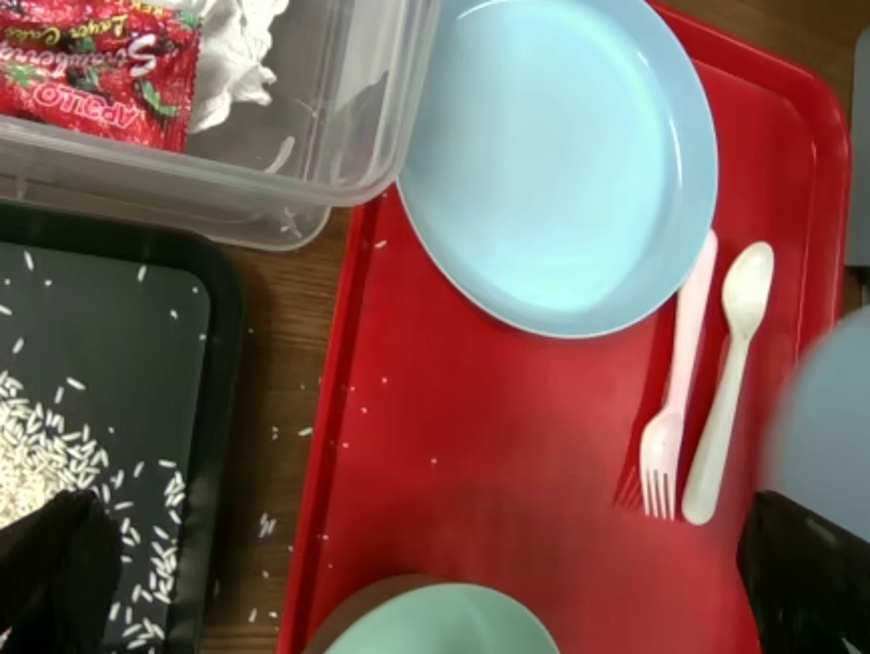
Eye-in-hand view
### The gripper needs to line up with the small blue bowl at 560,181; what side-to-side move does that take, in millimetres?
right: 66 mm

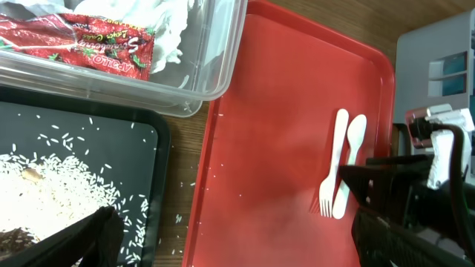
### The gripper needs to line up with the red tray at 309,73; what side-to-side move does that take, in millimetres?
right: 102 mm

